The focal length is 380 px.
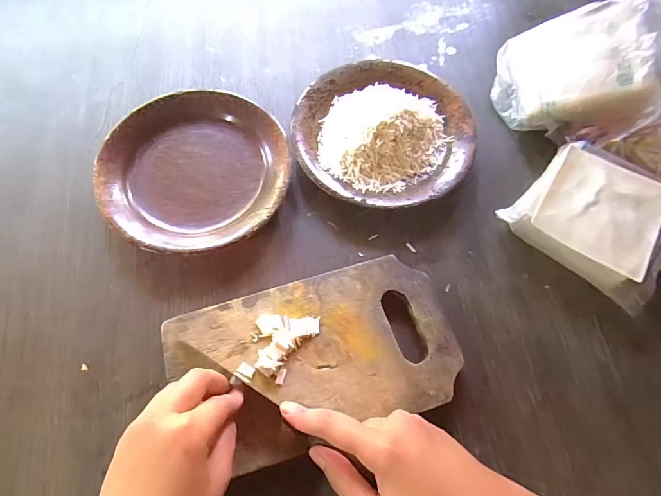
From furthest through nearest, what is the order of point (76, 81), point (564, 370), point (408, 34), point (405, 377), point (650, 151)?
point (408, 34)
point (76, 81)
point (650, 151)
point (564, 370)
point (405, 377)

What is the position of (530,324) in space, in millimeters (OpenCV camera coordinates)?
(179, 69, 358)

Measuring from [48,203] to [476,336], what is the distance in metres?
0.44

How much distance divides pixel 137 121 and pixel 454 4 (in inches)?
17.23

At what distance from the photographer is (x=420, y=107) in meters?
0.43

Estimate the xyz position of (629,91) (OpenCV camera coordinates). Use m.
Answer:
(0.281, -0.148, 0.381)

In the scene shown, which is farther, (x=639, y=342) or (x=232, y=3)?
(x=232, y=3)

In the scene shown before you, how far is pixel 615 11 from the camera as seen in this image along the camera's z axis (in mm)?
393

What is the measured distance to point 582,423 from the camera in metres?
0.33

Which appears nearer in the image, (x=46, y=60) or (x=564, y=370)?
(x=564, y=370)

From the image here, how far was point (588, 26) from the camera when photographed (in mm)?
406

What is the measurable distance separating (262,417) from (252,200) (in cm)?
19.9

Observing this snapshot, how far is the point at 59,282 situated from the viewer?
345 mm

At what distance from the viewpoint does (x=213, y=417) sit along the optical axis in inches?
9.28

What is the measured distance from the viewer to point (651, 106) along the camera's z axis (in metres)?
0.38

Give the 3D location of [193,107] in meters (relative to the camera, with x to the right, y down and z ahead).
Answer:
(-0.150, -0.152, 0.404)

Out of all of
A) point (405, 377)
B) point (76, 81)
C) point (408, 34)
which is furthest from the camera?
point (408, 34)

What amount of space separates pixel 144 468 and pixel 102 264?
218mm

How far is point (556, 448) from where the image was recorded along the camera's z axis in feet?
1.06

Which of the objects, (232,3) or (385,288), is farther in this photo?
(232,3)

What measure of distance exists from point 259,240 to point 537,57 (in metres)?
0.36

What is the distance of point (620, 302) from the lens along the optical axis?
354 mm

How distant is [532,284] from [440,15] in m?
0.38
